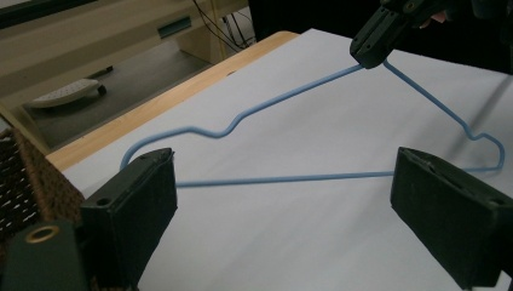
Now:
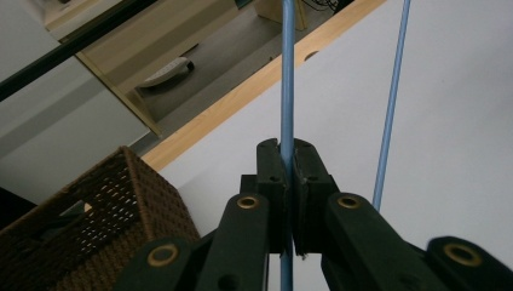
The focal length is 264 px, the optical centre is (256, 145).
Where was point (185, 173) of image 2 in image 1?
[92, 175]
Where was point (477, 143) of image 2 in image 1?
[365, 139]
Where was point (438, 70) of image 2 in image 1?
[335, 88]
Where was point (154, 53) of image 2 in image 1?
[57, 68]
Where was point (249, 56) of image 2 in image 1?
[169, 86]
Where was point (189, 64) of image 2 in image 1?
[100, 88]
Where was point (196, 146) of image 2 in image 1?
[108, 147]
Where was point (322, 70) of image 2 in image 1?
[242, 84]
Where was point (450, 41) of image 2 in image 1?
[342, 69]
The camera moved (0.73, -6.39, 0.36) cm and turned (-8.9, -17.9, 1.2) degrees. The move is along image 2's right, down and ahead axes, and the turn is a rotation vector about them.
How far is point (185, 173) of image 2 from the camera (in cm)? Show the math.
In image 1: (92, 175)
Lens distortion: small
Without the rotation = (92, 175) rotated by (8.9, 17.9, -1.2) degrees = (191, 135)
Disparity in y = 135 - 173 = -38 px
Pixels from centre = 135 - 145 = -10 px
Depth = (focal length × move down - pixels from centre × move ahead) / disparity = (264 × (-6.39) - (-10) × 0.36) / (-38) = (-1686.96 - (-3.6)) / (-38) = -1683.36 / (-38) = 44.3 cm
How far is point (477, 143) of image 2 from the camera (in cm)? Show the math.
In image 1: (365, 139)
Lens distortion: small
Without the rotation = (365, 139) rotated by (8.9, 17.9, -1.2) degrees = (483, 87)
Disparity in y = 87 - 143 = -56 px
Pixels from centre = 87 - 145 = -58 px
Depth = (focal length × move down - pixels from centre × move ahead) / disparity = (264 × (-6.39) - (-58) × 0.36) / (-56) = (-1686.96 - (-20.88)) / (-56) = -1666.08 / (-56) = 29.8 cm
